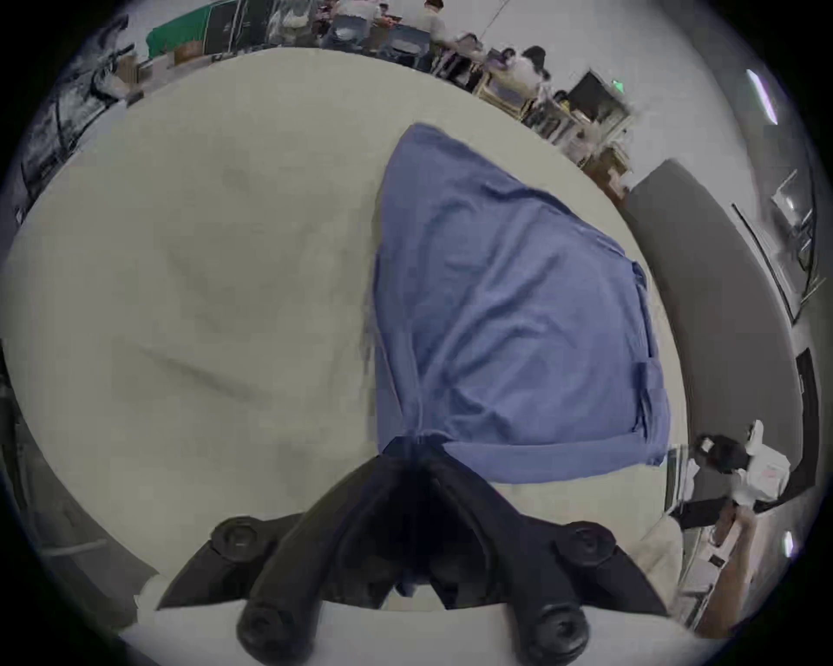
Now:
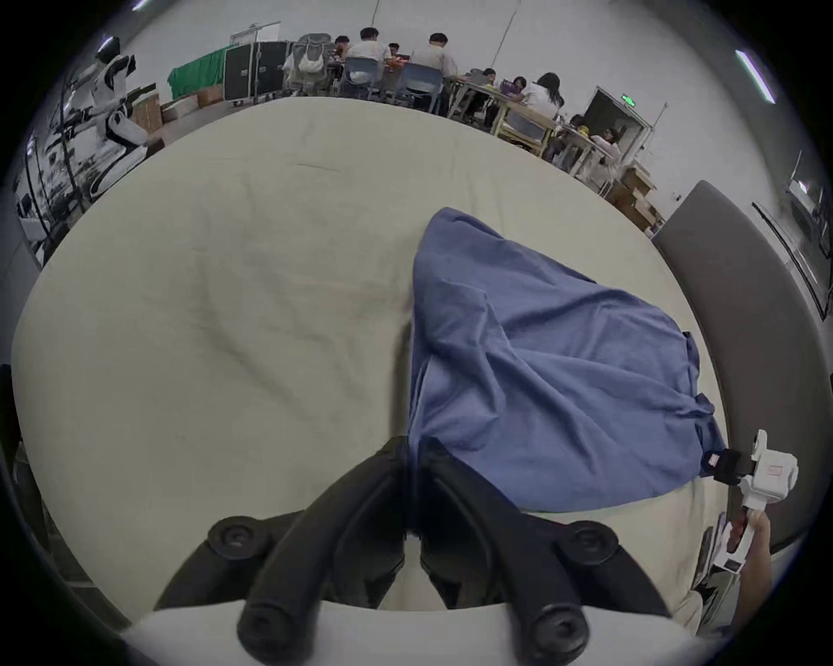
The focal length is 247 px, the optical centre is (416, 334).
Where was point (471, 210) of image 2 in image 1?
[446, 131]
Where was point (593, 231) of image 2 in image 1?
[554, 173]
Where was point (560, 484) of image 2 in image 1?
[521, 283]
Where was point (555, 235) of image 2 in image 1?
[516, 163]
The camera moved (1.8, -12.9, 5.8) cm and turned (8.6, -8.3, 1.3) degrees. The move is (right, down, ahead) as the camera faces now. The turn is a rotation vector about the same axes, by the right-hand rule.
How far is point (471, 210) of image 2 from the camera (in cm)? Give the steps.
In image 1: (446, 131)
Lens distortion: too large to triangulate
Depth ~ 32.4 cm
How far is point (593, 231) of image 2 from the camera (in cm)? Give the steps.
In image 1: (554, 173)
Lens distortion: too large to triangulate
Depth ~ 46.8 cm
